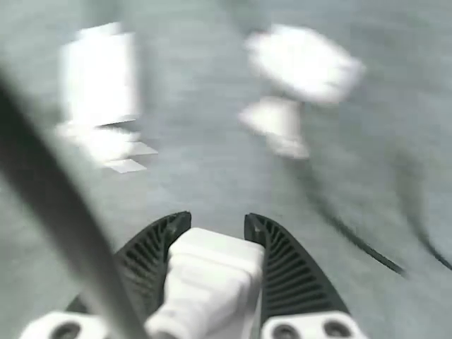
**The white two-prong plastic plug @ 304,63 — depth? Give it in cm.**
21.3 centimeters

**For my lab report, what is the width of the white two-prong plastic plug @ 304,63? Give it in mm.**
42 millimeters

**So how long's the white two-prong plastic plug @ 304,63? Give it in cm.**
7.5 centimeters

